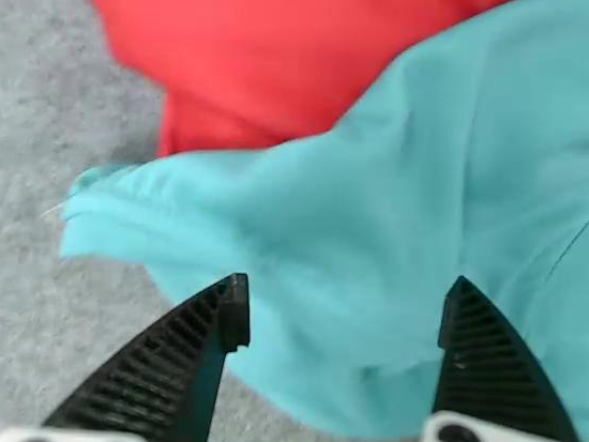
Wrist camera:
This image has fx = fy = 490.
Depth estimate for the red shirt @ <292, 42>, please. I need it in millimetres. Reply in plain English.
The camera is 172 mm from the red shirt @ <292, 42>.

What's the distance from my viewpoint to the spot at pixel <38, 197>, in millimetres? Reply in plain English.
184 mm, roughly.

Does the spot at pixel <465, 338> appear closer to the camera than the spot at pixel <85, 296> in this picture?
yes

